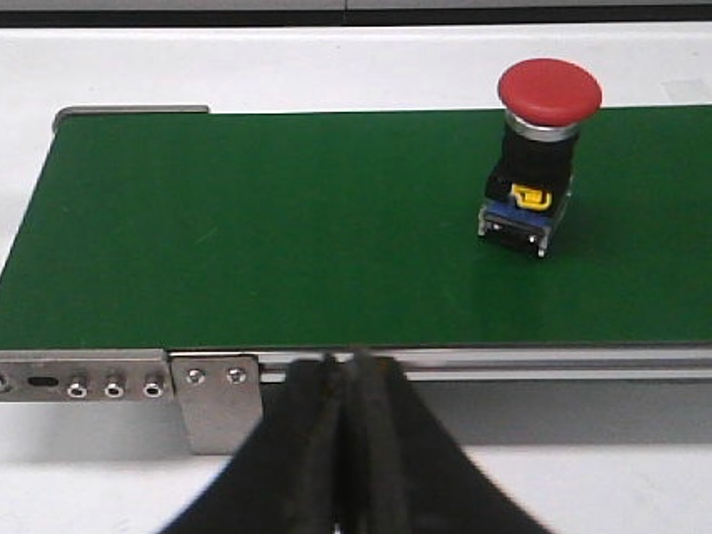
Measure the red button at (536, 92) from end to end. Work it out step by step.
Physical size ~ 3.9 cm
Endpoints: (499, 92), (601, 92)
Size in pixels = 601 - 499 = 102 px
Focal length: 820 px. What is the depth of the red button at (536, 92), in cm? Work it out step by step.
Distance = focal length * physical size / size in pixels = 820 * 3.9 / 102 = 31.4 cm
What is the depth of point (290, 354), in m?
0.32
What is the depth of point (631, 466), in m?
0.36
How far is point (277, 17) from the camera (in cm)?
60.8
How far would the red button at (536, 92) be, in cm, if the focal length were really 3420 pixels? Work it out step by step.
Distance = focal length * physical size / size in pixels = 3420 * 3.9 / 102 = 130.8 cm
